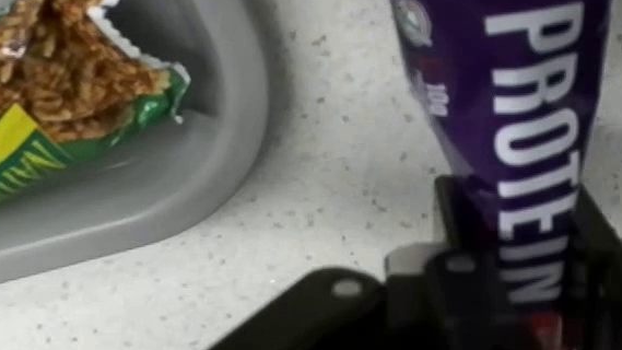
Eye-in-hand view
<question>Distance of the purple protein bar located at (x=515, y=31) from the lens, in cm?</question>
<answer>11.2</answer>
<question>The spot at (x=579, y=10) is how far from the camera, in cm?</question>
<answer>11.1</answer>
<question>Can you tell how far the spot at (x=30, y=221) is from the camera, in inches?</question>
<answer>9.3</answer>
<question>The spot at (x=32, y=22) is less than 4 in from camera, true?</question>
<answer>no</answer>
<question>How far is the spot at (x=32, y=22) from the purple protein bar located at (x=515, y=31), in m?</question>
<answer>0.121</answer>
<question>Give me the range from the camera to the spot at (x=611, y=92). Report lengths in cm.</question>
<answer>22.3</answer>
